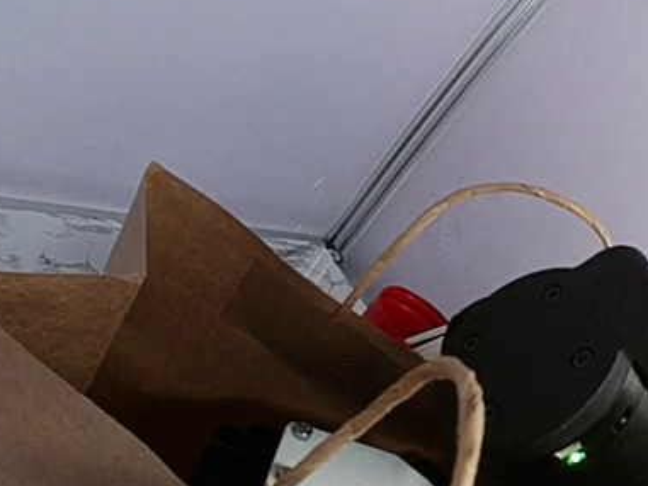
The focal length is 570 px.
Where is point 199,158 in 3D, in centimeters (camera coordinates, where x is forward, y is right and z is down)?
(72.7, -16.1, -10.7)

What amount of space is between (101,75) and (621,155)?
0.635m

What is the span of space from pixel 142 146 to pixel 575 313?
622 mm

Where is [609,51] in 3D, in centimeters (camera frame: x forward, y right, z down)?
(68.5, 38.2, -26.7)

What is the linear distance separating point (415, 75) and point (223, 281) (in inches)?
26.43

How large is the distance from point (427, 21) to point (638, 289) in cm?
69.5

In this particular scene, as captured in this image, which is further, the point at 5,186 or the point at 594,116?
the point at 594,116

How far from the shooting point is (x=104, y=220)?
0.665 meters

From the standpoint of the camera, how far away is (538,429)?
11.7 centimetres

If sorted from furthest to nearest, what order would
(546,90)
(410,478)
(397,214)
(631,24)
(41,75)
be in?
(397,214), (546,90), (631,24), (41,75), (410,478)

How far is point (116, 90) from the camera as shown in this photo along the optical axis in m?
0.598

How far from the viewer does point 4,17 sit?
47.3 cm

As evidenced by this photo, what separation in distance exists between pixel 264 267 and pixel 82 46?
1.492 feet

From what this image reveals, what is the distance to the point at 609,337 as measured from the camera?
12.0 centimetres

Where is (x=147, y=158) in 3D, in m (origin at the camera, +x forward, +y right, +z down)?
(0.684, -0.219, -0.102)

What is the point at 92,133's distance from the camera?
0.618 meters

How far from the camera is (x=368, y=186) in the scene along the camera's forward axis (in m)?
0.931

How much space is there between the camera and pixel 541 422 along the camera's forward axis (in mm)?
118

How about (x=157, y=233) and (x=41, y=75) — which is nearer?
(x=157, y=233)

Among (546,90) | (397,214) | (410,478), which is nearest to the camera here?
(410,478)

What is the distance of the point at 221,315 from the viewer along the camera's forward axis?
0.697ft

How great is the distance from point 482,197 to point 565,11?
307 millimetres
